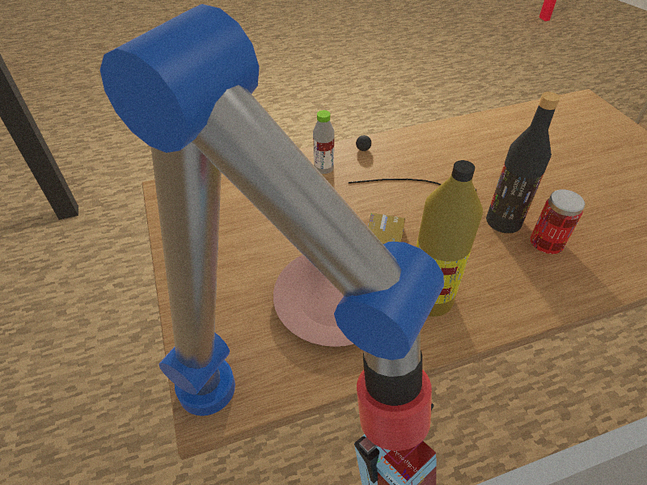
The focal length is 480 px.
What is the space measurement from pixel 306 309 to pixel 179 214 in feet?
1.706

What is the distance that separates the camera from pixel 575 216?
2.980 feet

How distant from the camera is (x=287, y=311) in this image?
0.878m

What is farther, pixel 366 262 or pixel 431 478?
pixel 431 478

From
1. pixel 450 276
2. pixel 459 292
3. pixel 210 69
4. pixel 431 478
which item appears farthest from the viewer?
pixel 459 292

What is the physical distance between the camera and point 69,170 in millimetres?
2181

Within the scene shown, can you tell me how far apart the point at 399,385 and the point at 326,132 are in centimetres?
74.7

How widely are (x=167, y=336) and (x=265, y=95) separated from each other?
1.997 m

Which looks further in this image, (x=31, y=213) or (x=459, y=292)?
(x=31, y=213)

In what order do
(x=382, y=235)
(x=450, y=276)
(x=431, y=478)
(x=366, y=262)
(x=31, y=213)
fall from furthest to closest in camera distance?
1. (x=31, y=213)
2. (x=382, y=235)
3. (x=450, y=276)
4. (x=431, y=478)
5. (x=366, y=262)

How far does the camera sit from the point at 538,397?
1.439 metres

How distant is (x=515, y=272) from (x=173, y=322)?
673 mm

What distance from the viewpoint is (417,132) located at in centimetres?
128.2

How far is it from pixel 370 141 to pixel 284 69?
180.6cm

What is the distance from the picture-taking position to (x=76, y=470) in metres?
1.305

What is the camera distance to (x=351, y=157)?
1210 mm

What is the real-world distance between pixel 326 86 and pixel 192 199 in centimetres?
243.2

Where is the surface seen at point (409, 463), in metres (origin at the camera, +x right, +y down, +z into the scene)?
(0.095, 0.243, 0.531)

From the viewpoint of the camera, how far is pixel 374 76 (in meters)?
2.746

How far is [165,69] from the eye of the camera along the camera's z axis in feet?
0.914

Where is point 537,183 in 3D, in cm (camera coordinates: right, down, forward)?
(41.3, -11.5, 93.2)

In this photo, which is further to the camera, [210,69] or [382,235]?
[382,235]

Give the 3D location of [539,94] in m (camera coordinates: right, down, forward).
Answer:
(1.167, -0.800, 2.605)
